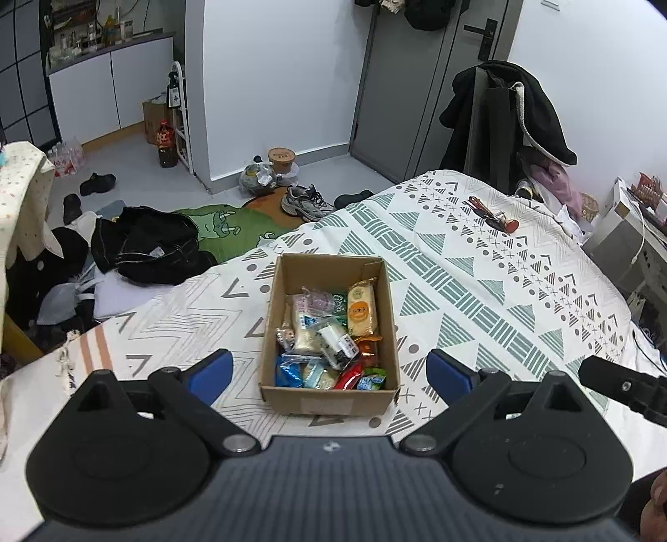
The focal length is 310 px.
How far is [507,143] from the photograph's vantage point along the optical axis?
28.68 inches

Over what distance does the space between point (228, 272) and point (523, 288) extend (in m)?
0.582

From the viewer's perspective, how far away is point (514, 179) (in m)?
0.869

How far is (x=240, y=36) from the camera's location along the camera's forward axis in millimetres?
948

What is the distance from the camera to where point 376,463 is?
0.054 metres

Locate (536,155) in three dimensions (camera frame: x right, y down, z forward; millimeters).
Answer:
(698, -415, 824)

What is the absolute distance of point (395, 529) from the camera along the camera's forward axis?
0.037 metres

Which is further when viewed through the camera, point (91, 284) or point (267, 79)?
point (267, 79)

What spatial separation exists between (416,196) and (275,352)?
53.8 centimetres

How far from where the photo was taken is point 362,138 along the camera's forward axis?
1732mm

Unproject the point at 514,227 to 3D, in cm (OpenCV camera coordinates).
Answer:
(46.8, -12.8, 68.4)

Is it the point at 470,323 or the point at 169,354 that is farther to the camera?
the point at 470,323

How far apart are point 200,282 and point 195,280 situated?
0.039ft

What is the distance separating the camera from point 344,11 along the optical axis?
1.102 meters

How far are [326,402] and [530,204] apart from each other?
784 mm

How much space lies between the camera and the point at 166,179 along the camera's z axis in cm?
145.8

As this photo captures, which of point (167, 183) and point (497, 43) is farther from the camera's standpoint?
point (167, 183)

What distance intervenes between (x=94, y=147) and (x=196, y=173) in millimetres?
1152

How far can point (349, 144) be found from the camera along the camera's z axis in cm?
181.2

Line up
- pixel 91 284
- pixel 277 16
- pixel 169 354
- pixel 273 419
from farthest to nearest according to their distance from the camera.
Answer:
pixel 277 16, pixel 91 284, pixel 169 354, pixel 273 419

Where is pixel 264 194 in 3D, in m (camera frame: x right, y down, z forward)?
(-0.314, -0.392, 1.409)

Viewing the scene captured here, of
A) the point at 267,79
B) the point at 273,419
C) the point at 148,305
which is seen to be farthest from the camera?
the point at 267,79

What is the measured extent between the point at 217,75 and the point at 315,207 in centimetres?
72.4
